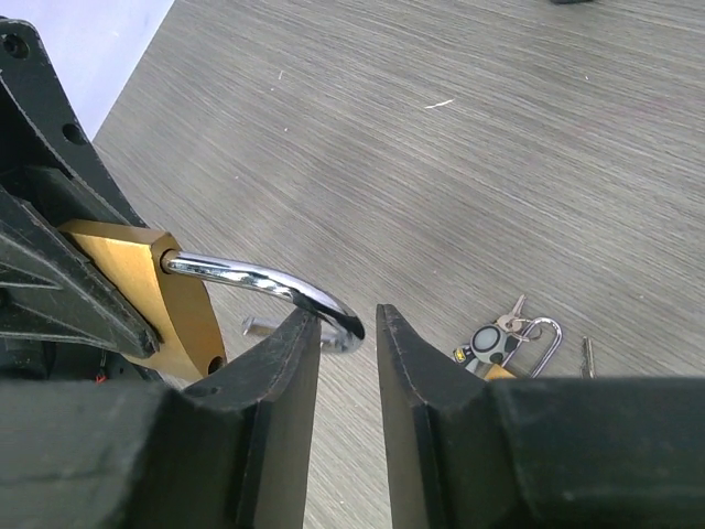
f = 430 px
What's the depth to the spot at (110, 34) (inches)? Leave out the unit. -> 23.3
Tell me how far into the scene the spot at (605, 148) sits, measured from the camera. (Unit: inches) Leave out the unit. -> 12.1
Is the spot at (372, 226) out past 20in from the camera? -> no
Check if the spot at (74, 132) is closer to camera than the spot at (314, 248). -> yes
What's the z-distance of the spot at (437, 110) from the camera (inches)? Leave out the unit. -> 14.6
